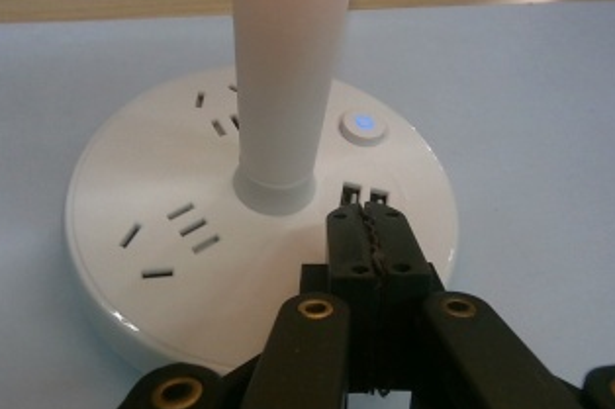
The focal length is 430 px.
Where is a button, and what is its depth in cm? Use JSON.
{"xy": [363, 128], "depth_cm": 14.1}
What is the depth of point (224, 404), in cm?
5.8
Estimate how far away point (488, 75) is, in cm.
22.6
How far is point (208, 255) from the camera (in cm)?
11.0
